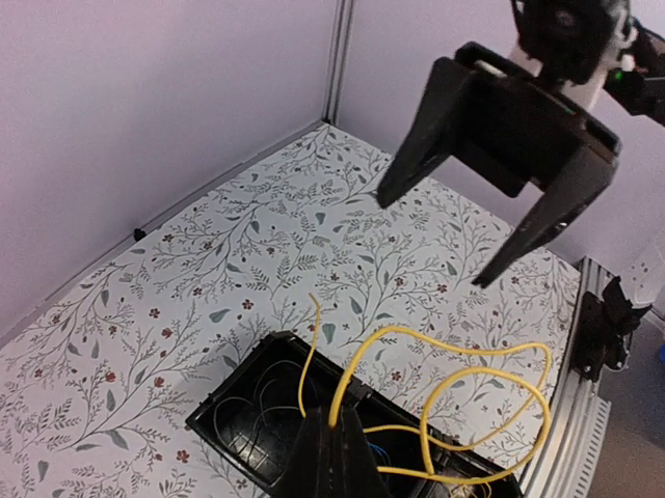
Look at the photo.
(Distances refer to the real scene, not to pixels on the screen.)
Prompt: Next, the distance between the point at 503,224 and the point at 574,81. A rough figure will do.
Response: ~65 cm

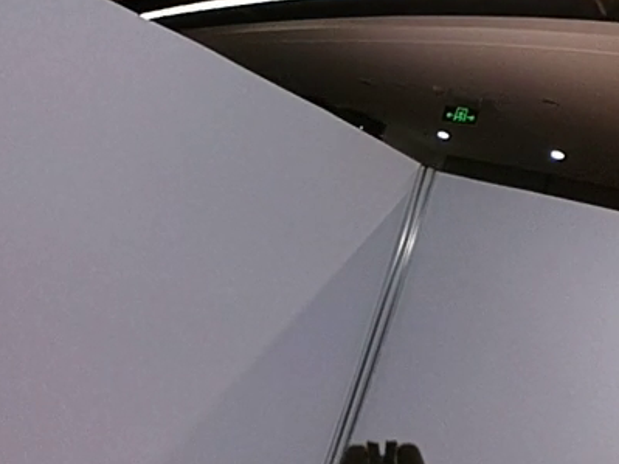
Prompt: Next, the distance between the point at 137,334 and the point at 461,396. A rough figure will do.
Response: ~63 cm

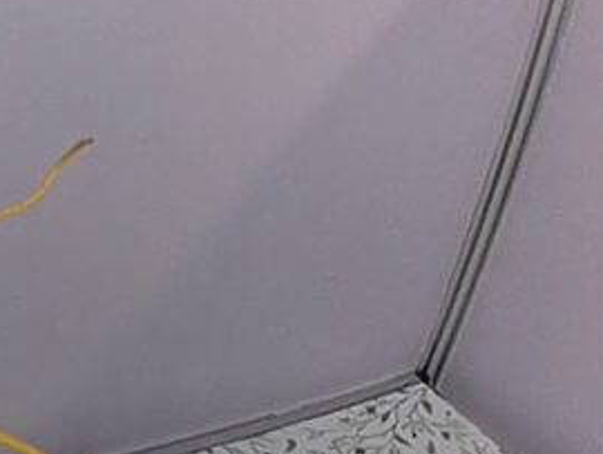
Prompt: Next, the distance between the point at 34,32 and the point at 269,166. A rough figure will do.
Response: ~29 cm

